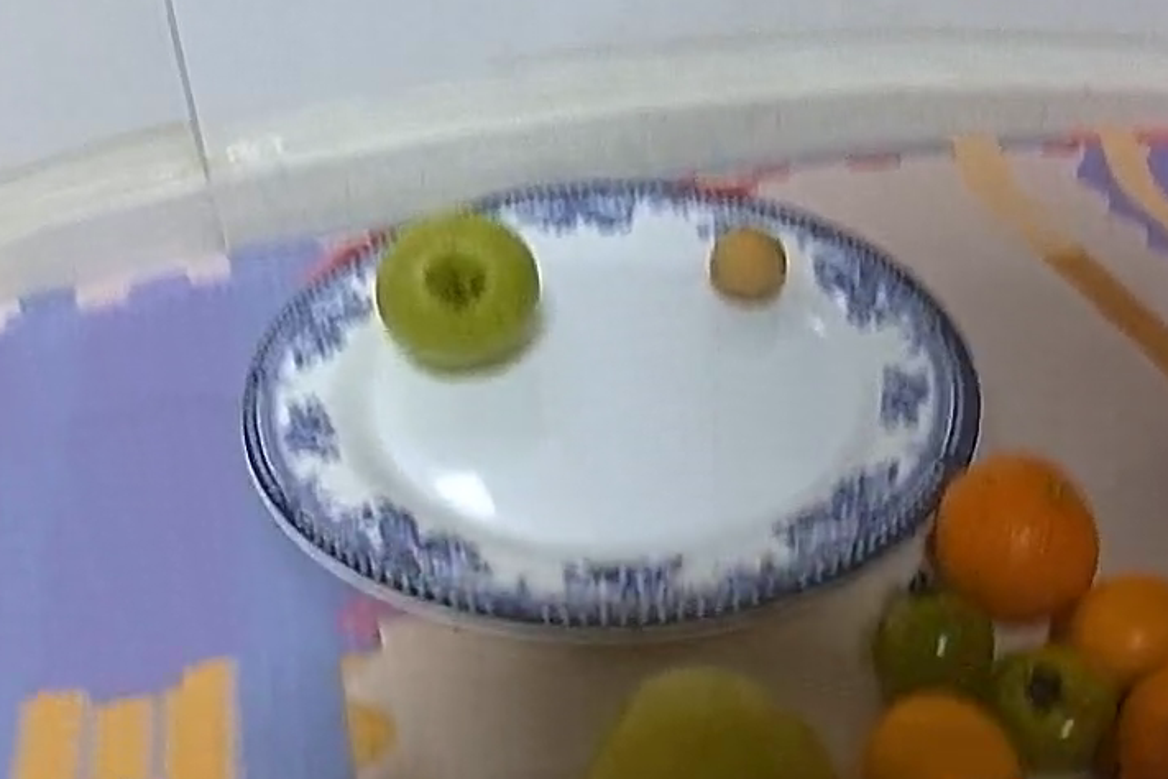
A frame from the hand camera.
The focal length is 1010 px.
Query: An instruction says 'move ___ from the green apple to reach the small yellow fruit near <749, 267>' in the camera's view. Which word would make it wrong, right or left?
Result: left
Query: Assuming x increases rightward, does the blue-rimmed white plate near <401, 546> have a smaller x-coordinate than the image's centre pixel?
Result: yes
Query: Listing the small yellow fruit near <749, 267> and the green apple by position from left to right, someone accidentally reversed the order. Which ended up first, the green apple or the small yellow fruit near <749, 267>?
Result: the small yellow fruit
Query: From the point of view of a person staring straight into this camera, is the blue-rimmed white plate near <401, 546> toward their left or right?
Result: right
